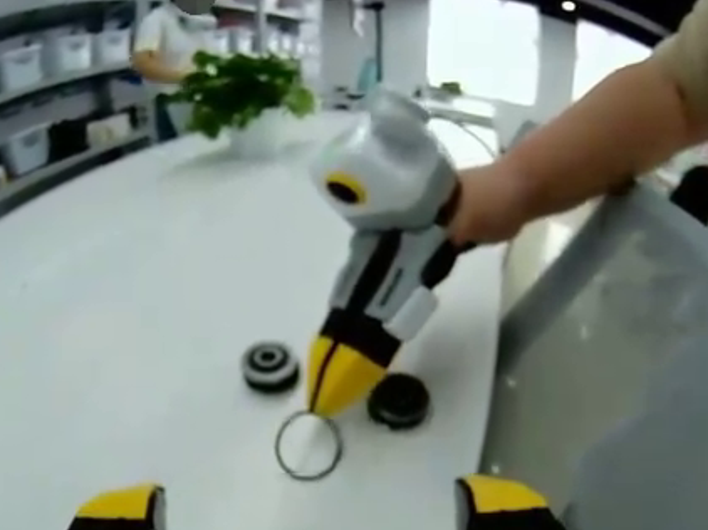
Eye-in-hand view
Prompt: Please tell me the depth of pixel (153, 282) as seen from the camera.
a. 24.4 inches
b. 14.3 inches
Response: b

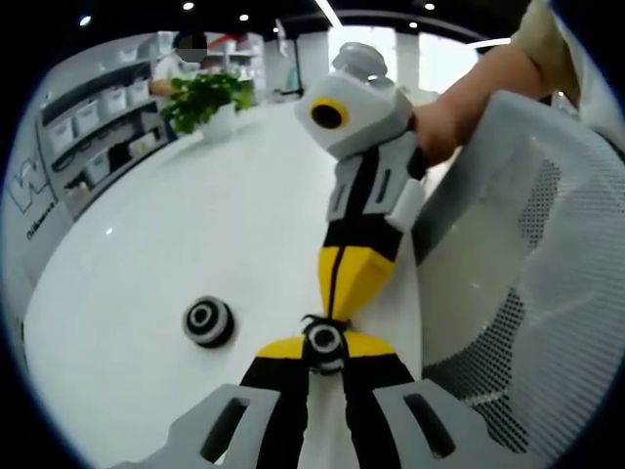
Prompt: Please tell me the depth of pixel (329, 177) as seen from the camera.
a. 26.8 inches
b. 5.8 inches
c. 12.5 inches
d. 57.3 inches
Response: c

